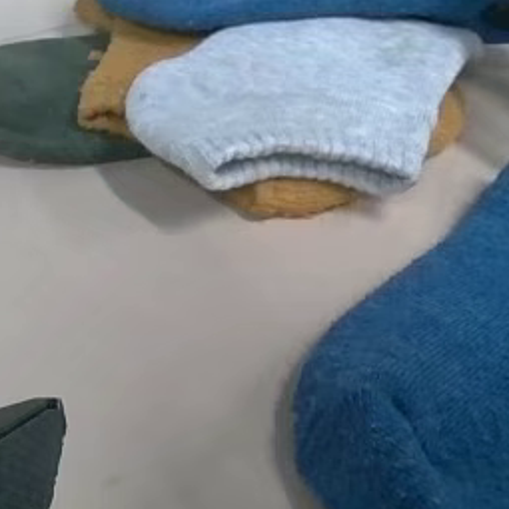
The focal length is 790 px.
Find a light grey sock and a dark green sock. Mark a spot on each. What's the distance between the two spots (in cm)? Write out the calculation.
Light grey sock: pixel (322, 98), depth: about 22.8 cm
Dark green sock: pixel (6, 98), depth: about 24.1 cm
Gap across the image: about 9.6 cm
Depth gap = 24.1 - 22.8 = 1.3 cm
Distance = sqrt(gap across the image^2 + depth gap^2) = sqrt(9.6^2 + 1.3^2) = 9.7 cm
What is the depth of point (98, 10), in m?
0.28
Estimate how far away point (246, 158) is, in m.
0.21
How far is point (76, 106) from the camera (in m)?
0.24
